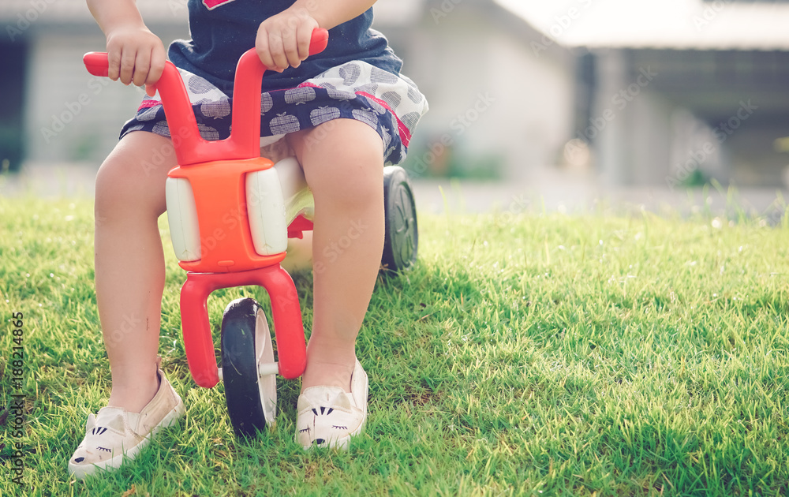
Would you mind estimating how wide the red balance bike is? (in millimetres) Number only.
289
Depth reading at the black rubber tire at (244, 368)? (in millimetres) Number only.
1056
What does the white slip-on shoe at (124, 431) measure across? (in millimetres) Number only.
70
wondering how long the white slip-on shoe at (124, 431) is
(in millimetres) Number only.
166
